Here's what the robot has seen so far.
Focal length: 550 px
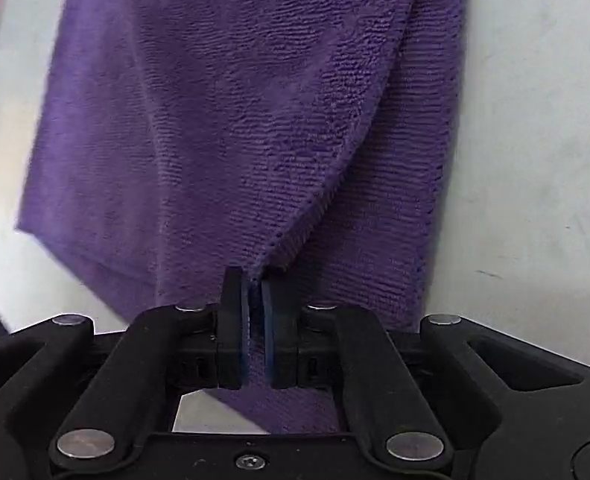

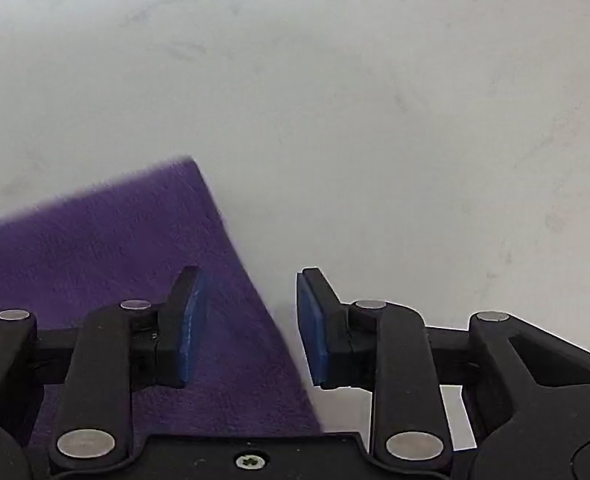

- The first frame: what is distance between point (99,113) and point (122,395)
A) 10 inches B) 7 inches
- A
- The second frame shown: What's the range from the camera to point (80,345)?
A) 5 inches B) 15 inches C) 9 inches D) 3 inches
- D
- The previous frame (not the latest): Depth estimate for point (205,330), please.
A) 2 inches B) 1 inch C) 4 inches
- C
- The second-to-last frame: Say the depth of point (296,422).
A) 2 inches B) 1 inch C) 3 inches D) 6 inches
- D
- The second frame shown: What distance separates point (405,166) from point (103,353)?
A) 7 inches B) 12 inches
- A
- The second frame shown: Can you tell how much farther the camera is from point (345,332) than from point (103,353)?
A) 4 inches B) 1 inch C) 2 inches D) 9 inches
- B
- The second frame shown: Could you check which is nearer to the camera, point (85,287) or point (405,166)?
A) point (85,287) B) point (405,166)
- A
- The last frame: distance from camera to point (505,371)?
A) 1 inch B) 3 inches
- B
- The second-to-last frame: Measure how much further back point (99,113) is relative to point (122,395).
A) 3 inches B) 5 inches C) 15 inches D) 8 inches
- D
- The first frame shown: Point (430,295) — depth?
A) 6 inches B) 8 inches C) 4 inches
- A
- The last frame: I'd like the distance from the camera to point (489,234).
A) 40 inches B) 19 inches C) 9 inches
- C
